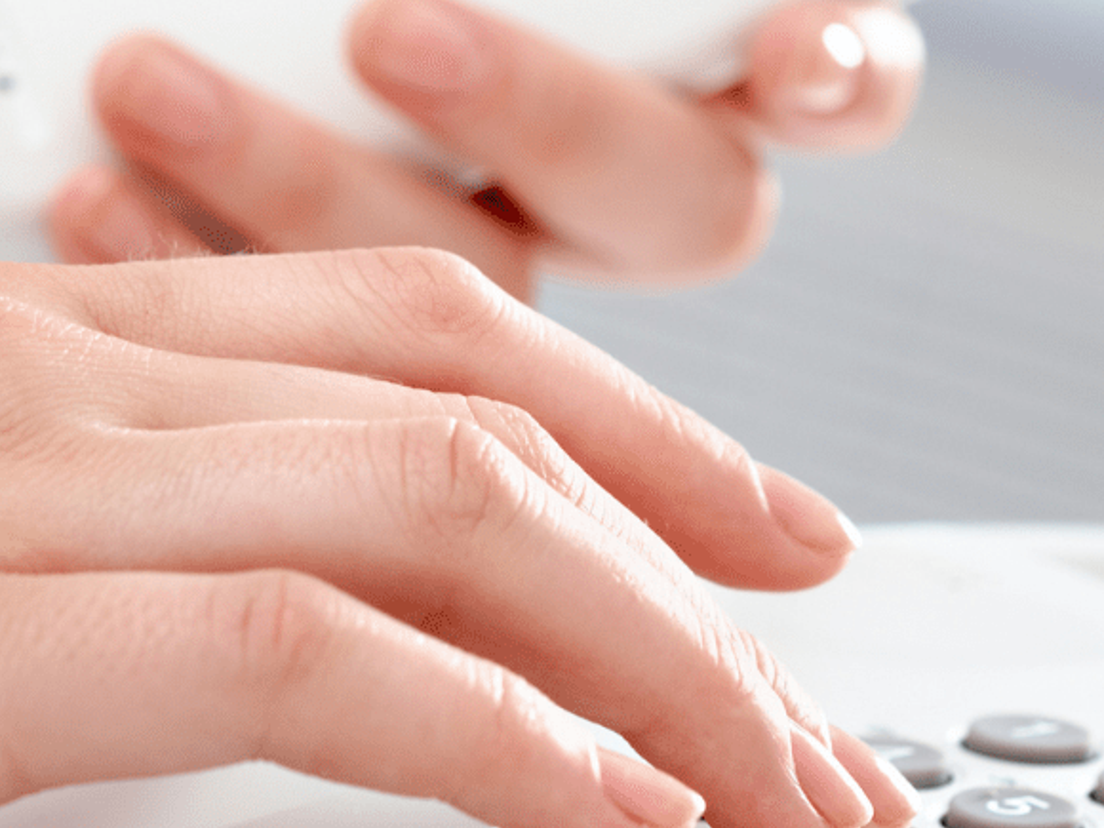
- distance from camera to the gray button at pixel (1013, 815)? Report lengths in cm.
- 33.7 cm
